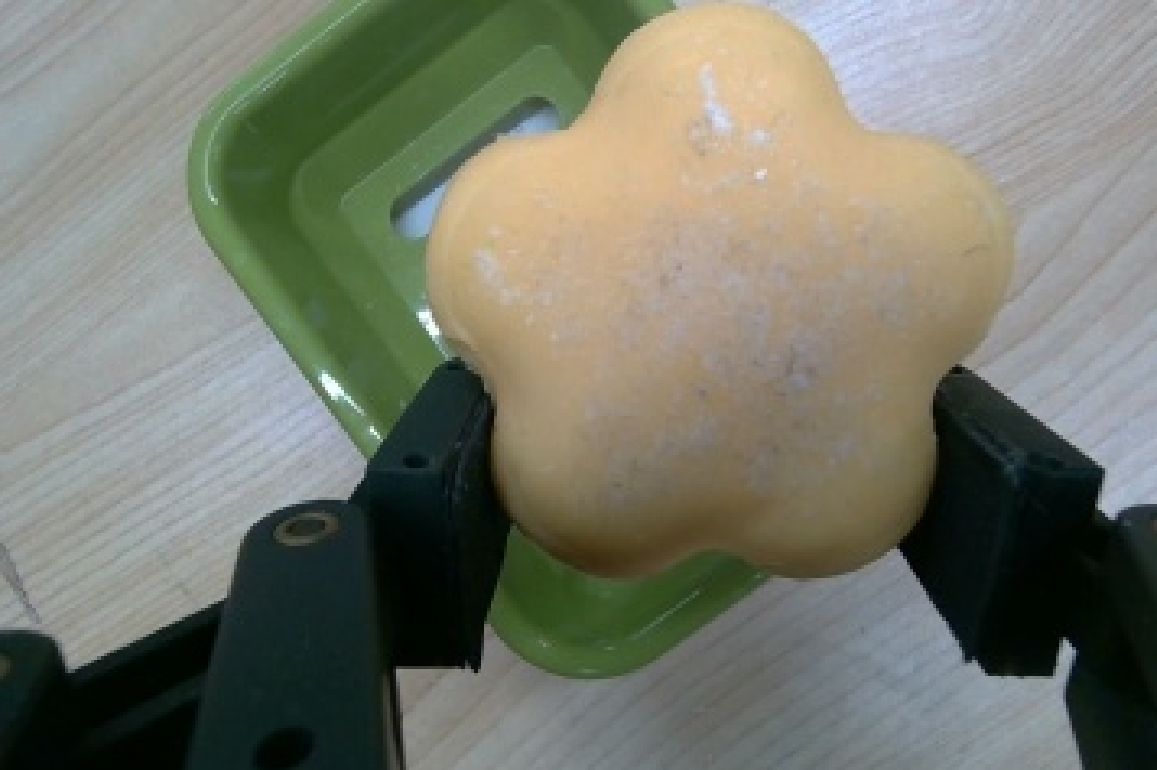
- Does a 4.8 inches opening suffice to grasp the flower-shaped orange soap bar across its width?
- yes
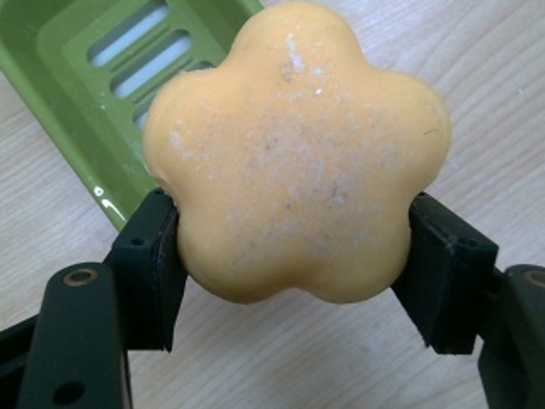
- Does a 4 inches opening suffice to grasp the flower-shaped yellow soap across its width?
- yes
